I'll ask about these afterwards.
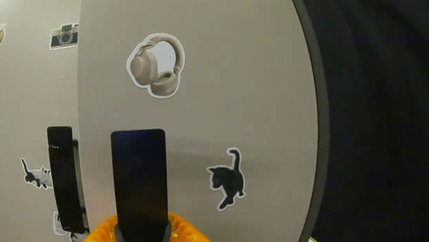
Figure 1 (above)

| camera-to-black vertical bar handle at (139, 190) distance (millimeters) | 130 |
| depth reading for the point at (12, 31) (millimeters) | 204 |
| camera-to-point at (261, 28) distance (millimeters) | 233 |
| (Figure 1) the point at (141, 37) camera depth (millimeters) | 198 |
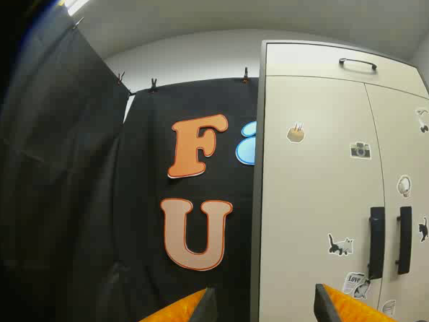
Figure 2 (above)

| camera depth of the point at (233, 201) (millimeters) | 1150 |
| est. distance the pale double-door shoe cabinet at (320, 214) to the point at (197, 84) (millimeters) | 1312 |
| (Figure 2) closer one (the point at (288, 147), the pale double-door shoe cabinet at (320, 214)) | pale double-door shoe cabinet at (320, 214) |
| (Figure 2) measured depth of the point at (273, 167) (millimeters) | 506 |
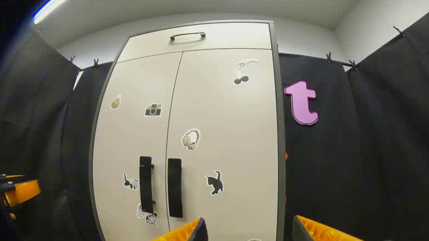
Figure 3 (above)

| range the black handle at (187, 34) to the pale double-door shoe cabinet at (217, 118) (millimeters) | 360 |
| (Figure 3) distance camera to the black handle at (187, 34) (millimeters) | 527 |
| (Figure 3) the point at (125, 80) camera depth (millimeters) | 504 |
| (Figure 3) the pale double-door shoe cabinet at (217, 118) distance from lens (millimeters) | 411 |
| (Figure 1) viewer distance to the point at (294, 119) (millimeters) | 242 |
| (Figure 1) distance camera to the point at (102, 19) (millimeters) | 187 |
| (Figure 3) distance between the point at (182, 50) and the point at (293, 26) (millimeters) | 2080 |
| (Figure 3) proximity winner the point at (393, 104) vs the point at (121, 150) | point at (121, 150) |
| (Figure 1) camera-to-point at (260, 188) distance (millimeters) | 234 |
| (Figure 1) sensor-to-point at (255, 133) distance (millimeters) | 231 |
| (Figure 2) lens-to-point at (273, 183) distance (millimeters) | 494 |
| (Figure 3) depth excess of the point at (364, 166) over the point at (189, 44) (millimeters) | 234 |
